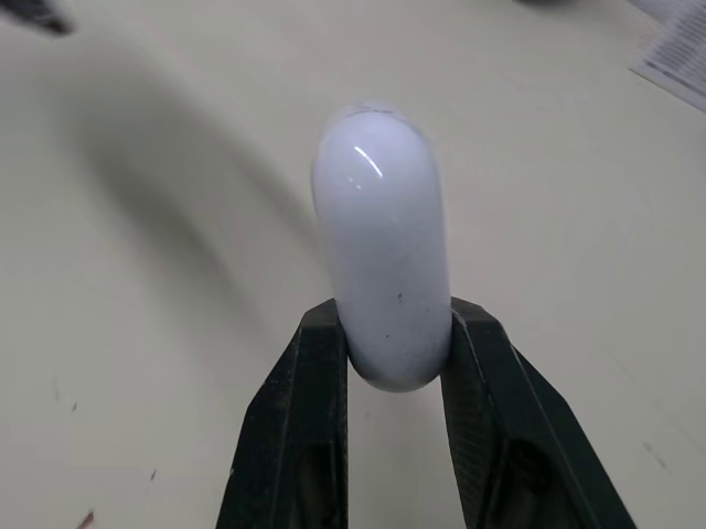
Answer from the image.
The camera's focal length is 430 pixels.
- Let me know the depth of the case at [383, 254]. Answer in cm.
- Approx. 7.0 cm.
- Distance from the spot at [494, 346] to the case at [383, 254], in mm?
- Approx. 24 mm.
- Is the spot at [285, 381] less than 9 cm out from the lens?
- Yes.
